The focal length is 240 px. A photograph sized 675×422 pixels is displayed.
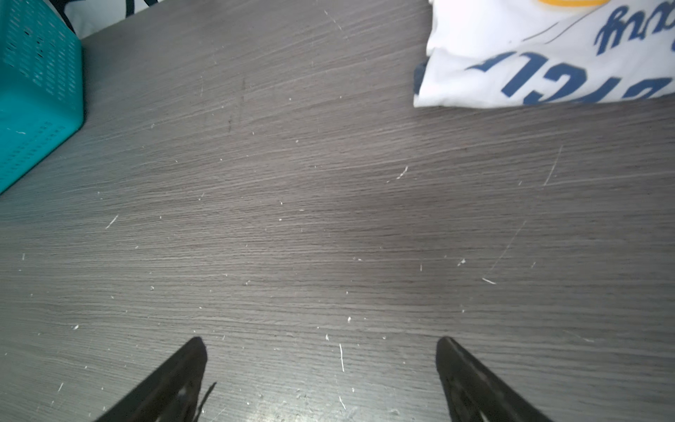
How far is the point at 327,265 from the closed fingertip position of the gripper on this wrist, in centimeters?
9.3

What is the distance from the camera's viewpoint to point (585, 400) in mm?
124

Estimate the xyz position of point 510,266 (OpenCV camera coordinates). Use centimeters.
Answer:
(11.7, 3.2, 14.7)

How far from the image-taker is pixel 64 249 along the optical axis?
0.311 metres

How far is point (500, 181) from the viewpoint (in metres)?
0.160

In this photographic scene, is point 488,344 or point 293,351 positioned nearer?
point 488,344

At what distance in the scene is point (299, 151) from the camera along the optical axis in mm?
220

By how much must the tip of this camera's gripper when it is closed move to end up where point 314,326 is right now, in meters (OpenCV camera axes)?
(-0.007, 0.030, 0.085)

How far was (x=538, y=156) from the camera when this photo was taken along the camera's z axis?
15.6 cm

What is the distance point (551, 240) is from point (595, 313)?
0.040 m

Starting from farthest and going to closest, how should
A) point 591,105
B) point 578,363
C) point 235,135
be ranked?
point 235,135, point 591,105, point 578,363

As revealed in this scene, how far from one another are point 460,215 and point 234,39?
1.024 feet

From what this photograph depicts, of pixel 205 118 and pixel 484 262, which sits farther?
pixel 205 118

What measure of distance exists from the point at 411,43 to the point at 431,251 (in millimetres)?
169

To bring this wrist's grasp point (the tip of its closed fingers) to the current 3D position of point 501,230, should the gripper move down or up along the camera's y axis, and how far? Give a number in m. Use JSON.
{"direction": "up", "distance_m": 0.039}

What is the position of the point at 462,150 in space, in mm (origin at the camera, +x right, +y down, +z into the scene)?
(101, -43, 173)

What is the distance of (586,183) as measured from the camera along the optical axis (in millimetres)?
144

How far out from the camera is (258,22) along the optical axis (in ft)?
0.921

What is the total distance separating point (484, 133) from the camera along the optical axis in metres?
0.171

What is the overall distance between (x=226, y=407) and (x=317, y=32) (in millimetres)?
334

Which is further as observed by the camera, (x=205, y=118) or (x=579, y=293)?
(x=205, y=118)

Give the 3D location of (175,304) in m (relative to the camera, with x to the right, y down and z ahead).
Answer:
(-0.144, 0.083, 0.229)

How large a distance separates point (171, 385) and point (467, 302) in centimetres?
15.9

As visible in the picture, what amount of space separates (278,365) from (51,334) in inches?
12.18

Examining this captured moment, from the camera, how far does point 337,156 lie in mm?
205

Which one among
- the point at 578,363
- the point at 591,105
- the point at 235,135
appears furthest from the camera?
the point at 235,135

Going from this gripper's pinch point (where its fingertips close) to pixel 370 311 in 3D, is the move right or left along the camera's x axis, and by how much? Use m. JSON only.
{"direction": "right", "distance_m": 0.034}
